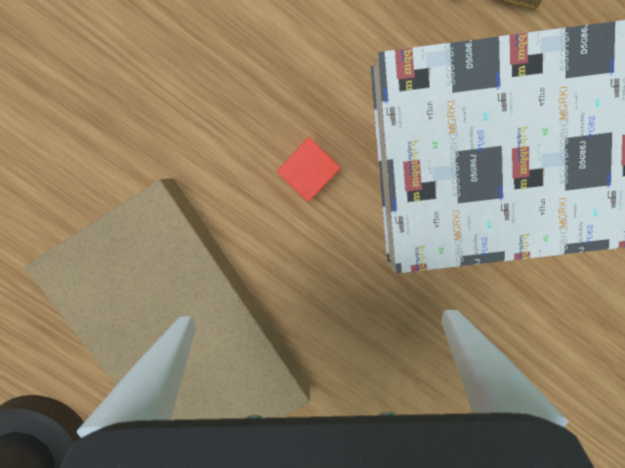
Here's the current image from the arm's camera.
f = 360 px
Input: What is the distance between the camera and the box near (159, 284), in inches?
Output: around 9.8 in
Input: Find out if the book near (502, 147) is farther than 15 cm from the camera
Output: yes
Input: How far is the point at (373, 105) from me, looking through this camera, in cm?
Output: around 25.2 cm
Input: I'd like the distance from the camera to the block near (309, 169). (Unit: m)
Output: around 0.241 m
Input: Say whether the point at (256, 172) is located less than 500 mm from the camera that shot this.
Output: yes
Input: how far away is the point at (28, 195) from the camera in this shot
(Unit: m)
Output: around 0.264 m
